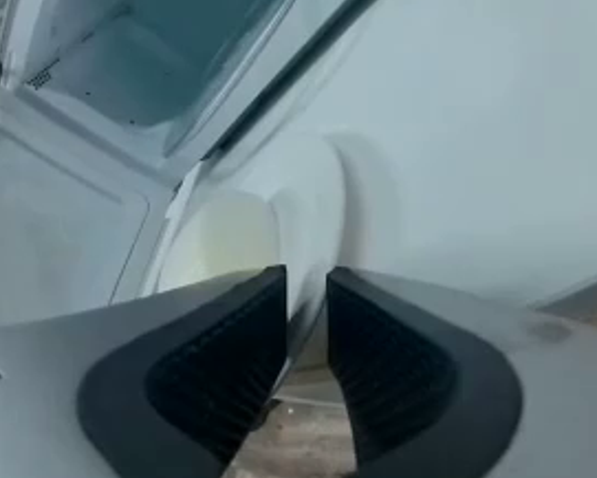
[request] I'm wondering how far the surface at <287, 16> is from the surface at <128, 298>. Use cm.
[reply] 28.1 centimetres
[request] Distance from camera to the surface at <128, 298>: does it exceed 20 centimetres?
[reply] yes
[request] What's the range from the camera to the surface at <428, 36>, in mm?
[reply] 142 millimetres
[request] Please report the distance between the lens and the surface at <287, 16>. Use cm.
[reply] 20.3 centimetres
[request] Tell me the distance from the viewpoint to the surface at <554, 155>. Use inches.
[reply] 3.2 inches
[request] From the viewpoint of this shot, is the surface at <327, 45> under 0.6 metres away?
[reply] yes
